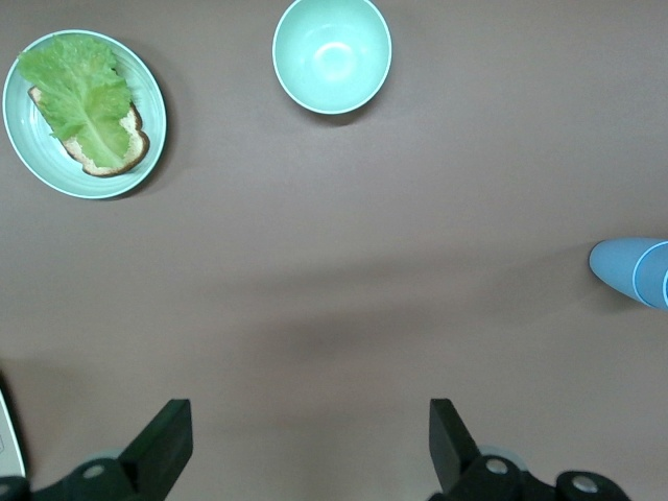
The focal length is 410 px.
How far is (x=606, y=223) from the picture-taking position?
1.763ft

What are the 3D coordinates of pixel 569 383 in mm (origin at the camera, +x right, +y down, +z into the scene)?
(336, 186, 581)

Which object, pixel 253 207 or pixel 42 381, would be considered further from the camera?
pixel 42 381

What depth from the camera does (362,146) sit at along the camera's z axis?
521 mm

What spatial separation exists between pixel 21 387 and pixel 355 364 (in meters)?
0.491

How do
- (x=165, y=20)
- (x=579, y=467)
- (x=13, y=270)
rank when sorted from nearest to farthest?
(x=165, y=20) < (x=13, y=270) < (x=579, y=467)

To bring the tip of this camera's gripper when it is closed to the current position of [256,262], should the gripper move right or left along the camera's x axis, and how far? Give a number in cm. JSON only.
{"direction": "left", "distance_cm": 10.0}

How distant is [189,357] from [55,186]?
0.285 metres

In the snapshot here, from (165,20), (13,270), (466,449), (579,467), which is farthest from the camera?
(579,467)

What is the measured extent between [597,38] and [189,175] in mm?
541

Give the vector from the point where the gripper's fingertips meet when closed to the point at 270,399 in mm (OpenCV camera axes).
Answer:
(-87, 148, 425)

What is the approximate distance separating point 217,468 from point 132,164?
1.502 ft

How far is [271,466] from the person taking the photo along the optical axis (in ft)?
2.001

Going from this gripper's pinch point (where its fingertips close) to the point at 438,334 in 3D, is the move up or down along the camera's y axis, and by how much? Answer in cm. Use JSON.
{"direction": "down", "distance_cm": 5.0}

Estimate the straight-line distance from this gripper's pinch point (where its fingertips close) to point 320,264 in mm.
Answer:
389

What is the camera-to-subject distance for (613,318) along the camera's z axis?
562mm

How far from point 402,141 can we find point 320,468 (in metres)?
0.490

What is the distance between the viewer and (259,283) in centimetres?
55.6

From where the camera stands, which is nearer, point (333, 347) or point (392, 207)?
point (392, 207)

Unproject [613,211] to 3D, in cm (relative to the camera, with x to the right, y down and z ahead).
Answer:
(36.7, -5.8, 53.4)

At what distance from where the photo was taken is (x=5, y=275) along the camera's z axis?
0.556m

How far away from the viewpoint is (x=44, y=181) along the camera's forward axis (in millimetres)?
510

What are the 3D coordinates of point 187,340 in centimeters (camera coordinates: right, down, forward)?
(-21.3, 12.2, 57.2)

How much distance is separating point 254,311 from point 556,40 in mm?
522

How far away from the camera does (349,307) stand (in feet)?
1.842

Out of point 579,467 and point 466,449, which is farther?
point 579,467

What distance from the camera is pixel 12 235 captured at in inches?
21.49
